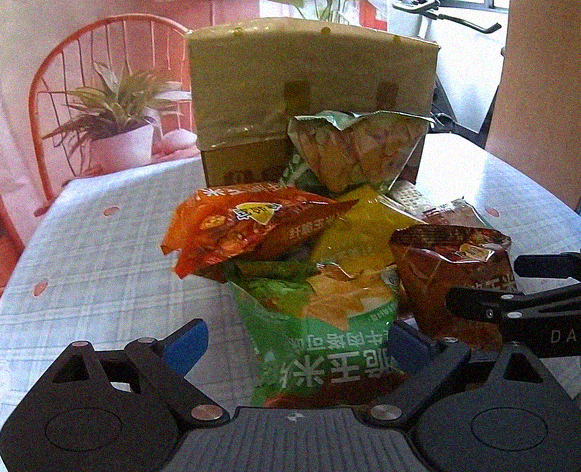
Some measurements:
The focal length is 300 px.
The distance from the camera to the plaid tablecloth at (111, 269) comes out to 0.297 m.
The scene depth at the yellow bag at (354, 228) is 0.231 m.
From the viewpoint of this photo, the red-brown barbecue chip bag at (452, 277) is 0.174 m away.
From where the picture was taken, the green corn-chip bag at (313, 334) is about 0.153 m away.
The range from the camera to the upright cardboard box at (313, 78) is 0.296 m.
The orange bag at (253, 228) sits 0.194 m from the camera.
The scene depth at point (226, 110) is 0.299 m.
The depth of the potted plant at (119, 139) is 0.530 m.
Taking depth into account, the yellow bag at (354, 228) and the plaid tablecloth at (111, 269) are 0.262 m apart.
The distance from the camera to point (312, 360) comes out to 0.144 m.
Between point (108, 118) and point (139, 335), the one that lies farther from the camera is point (108, 118).
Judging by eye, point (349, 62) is 0.290 m from the camera.
